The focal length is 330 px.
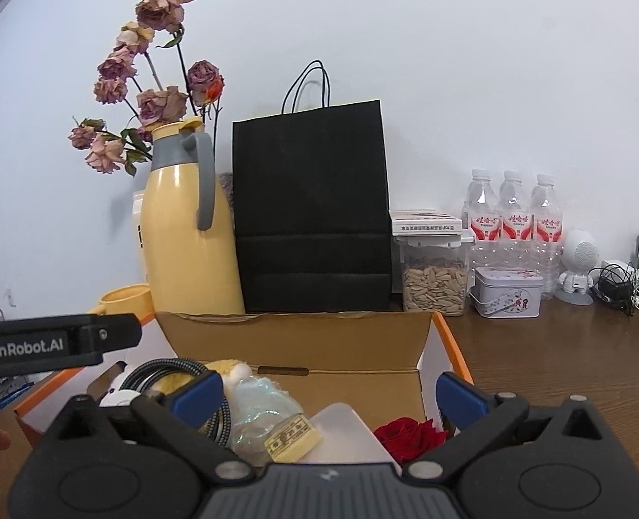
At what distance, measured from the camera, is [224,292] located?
443 mm

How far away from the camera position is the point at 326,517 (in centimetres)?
4.0

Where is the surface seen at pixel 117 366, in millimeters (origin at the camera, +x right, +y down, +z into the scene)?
(-208, 103, 277)

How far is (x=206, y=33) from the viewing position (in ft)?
1.902

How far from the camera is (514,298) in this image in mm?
427

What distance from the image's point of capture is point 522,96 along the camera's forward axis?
0.472m

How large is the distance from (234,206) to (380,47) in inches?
15.83

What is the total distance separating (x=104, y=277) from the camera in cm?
78.8

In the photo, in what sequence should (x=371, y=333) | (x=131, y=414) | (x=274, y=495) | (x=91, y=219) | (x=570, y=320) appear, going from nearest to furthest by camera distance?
(x=274, y=495) < (x=131, y=414) < (x=371, y=333) < (x=570, y=320) < (x=91, y=219)

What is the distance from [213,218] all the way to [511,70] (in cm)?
58.3

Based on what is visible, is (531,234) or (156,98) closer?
(156,98)

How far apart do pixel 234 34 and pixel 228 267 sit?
0.516 m

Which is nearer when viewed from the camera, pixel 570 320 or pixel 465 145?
pixel 570 320

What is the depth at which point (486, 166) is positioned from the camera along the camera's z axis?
0.522 m

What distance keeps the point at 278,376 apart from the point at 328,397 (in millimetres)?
68

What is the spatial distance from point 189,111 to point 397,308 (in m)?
0.472

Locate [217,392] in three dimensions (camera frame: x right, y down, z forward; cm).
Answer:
(-3.9, 5.0, 11.4)

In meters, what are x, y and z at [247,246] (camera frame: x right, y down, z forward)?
(-0.120, -0.022, 0.539)

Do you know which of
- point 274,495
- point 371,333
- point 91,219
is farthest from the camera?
point 91,219

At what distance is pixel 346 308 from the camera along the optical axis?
20.05 inches

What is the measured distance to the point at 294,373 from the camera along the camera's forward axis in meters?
0.336

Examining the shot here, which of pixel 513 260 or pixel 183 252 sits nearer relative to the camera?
pixel 183 252

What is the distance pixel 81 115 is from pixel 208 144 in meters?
0.711
